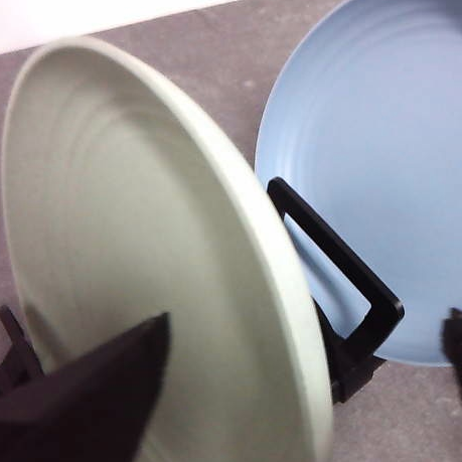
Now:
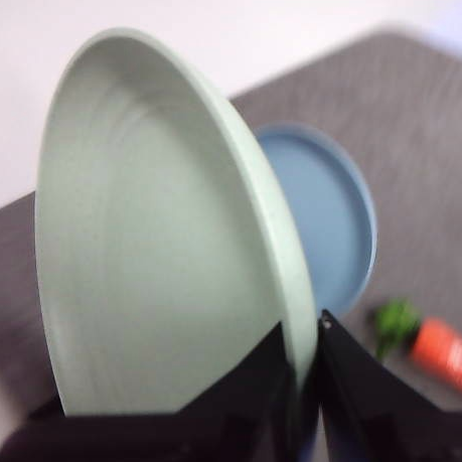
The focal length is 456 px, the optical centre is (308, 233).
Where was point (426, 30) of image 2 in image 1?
out of view
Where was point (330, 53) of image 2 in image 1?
out of view
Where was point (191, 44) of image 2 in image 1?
out of view
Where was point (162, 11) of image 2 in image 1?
out of view
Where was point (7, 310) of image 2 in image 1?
out of view
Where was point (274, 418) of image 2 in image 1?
on the gripper
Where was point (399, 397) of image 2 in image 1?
on the gripper
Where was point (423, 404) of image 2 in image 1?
on the gripper
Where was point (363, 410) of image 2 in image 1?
on the gripper
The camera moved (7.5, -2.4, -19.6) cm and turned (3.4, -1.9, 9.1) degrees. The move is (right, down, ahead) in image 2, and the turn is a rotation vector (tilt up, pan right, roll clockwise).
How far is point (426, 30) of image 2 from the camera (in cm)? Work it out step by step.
Same point in image 1: out of view, so can't triangulate
Depth ≈ 111.0 cm
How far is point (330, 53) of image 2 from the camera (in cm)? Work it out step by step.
Same point in image 1: out of view, so can't triangulate
Depth ≈ 88.9 cm
